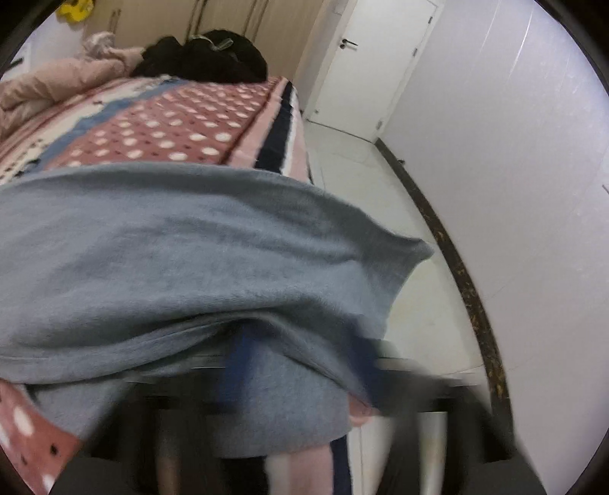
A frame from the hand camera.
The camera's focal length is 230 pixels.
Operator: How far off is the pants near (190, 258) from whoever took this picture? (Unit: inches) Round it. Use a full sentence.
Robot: From the lens, the pants near (190, 258) is about 5 in away.
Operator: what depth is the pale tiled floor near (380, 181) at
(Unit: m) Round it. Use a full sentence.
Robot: Looking through the camera, the pale tiled floor near (380, 181) is about 1.65 m away.
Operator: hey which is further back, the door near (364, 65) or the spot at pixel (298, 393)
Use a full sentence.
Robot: Of the door near (364, 65) and the spot at pixel (298, 393), the camera is farther from the door near (364, 65).
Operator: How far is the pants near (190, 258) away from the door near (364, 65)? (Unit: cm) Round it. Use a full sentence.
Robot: Between the pants near (190, 258) and the door near (364, 65), the distance is 256 cm.
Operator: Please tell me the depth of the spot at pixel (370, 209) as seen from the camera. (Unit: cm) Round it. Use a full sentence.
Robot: The distance from the camera to the spot at pixel (370, 209) is 131 cm.
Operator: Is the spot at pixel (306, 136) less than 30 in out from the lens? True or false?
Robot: False
